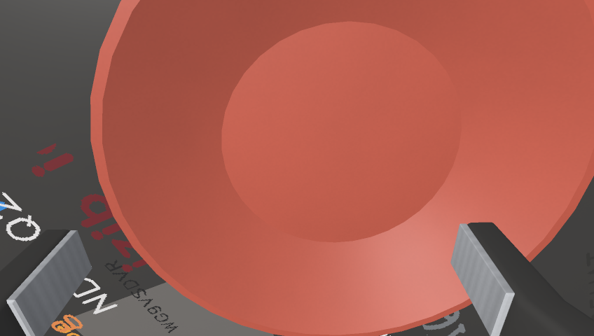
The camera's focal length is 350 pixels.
What's the z-distance of the plate near (x=339, y=148) from the camera? Measure in centimeters.
Answer:
The plate near (x=339, y=148) sits about 12.1 centimeters away.
If I'm looking through this camera, how far away is point (x=280, y=218)? Measure in centimeters.
Answer:
13.5 centimeters or so.
How far does the camera sit from point (x=512, y=95)? Measure in centimeters.
Answer:
Looks like 10.6 centimeters.
Give me the range from the camera to point (x=289, y=265). Measure in centimeters.
Answer:
It's 13.9 centimeters away.
